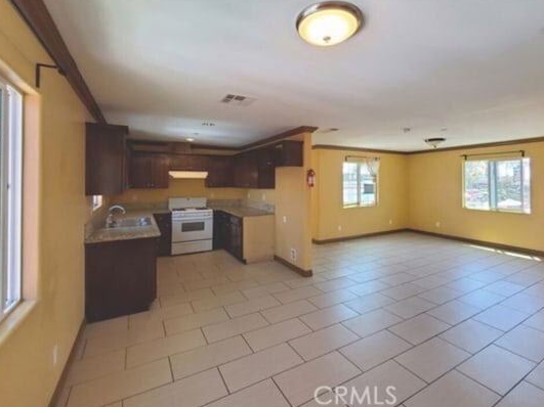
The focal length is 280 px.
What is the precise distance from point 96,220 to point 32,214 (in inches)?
100

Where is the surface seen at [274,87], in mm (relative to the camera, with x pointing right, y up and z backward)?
(25, 1123, -2692)

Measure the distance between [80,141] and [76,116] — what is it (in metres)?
0.29

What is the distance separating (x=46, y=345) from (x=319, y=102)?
3136 mm

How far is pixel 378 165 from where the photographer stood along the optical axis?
7.62 m

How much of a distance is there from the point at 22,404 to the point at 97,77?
2.39m

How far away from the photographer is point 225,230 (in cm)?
616

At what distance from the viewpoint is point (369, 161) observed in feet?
24.6

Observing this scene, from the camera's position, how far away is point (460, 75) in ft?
7.58

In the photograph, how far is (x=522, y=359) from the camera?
2324 mm

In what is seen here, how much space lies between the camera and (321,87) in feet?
8.72

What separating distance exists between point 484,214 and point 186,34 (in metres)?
7.34

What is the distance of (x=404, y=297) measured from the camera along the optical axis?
12.0ft

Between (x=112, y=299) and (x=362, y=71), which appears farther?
(x=112, y=299)

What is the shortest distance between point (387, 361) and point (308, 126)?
10.8 ft

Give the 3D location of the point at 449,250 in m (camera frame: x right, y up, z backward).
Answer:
(3.97, -1.04, -6.08)

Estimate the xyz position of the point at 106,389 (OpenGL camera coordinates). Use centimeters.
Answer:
(-121, -136, -210)

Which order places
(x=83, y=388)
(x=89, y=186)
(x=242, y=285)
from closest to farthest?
(x=83, y=388)
(x=89, y=186)
(x=242, y=285)

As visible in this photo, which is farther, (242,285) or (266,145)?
(266,145)

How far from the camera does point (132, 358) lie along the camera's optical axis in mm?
2462

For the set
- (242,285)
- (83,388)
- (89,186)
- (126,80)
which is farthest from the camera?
(242,285)

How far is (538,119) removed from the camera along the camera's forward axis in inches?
151
